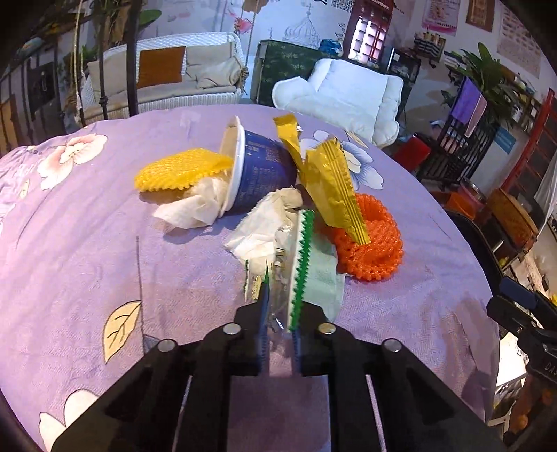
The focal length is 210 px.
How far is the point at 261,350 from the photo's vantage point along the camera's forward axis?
69 mm

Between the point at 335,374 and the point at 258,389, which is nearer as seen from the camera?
the point at 335,374

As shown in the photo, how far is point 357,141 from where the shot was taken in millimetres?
344

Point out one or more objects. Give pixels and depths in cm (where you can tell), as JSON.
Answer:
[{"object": "tipped blue cup", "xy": [261, 174], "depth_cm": 16.7}, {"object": "purple flowered cloth", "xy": [87, 226]}, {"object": "orange foam net", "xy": [370, 247]}, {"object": "yellow foam net", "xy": [178, 170]}, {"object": "yellow packet", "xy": [331, 188], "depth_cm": 12.6}]

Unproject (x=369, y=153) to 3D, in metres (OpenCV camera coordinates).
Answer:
(0.157, -0.139, 0.330)

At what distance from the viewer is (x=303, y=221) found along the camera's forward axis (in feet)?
0.351

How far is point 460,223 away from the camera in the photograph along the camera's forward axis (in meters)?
0.390

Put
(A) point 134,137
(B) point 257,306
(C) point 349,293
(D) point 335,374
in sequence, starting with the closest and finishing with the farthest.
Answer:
(D) point 335,374 < (B) point 257,306 < (C) point 349,293 < (A) point 134,137

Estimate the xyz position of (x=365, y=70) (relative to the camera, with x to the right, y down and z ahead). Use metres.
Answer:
(0.726, -1.389, 1.313)

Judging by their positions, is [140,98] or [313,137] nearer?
[313,137]

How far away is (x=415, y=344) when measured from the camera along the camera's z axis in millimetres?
132

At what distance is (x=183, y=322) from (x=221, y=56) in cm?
167.2

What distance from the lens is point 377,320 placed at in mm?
146

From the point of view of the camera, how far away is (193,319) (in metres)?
0.130

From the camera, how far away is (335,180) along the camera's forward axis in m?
0.123

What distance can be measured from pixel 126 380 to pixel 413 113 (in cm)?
314.5

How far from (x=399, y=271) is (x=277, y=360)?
0.143 meters

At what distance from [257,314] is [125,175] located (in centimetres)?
23.4
